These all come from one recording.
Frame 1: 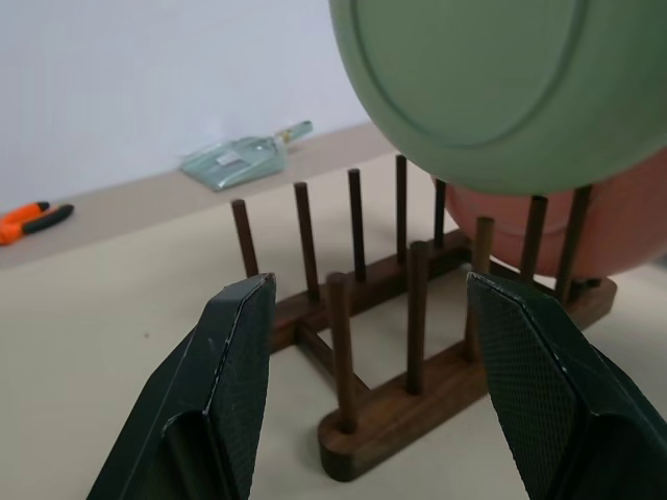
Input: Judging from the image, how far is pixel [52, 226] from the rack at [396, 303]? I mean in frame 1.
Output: 39.8 cm
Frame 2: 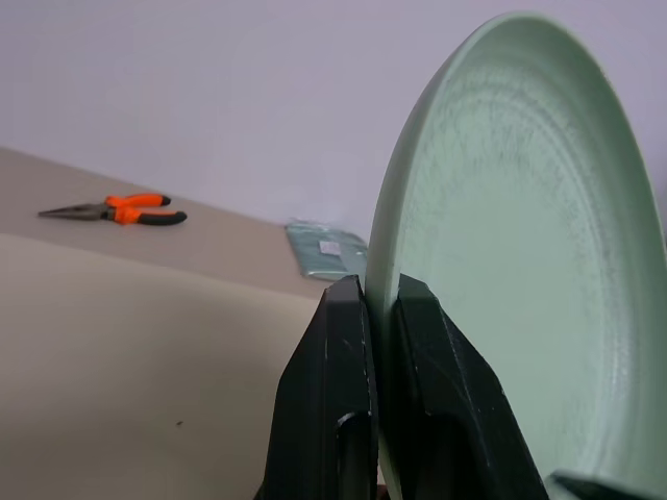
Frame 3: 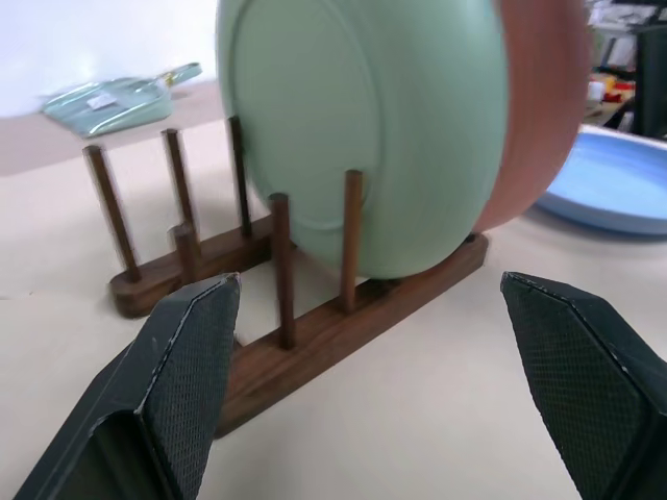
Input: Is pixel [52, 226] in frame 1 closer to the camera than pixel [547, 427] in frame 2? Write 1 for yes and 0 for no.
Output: 0
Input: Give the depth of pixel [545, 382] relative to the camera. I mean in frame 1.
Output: 6.8 cm
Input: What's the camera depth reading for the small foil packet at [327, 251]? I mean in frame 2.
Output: 58.5 cm
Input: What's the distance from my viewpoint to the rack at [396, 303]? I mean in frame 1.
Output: 28.4 cm
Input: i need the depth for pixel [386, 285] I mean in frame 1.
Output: 28.3 cm
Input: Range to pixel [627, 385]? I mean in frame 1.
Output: 6.3 cm
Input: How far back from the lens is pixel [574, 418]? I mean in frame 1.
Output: 6.1 cm
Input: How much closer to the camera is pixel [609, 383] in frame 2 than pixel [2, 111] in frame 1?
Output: 26.6 cm
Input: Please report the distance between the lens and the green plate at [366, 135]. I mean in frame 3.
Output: 16.5 cm
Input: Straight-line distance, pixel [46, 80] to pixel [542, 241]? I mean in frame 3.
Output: 58.9 cm
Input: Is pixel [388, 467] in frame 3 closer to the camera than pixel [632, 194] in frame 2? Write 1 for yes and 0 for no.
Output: 1
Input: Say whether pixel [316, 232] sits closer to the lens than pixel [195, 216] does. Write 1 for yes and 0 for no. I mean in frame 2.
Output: 0
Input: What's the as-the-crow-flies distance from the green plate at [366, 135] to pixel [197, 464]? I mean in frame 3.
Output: 13.0 cm
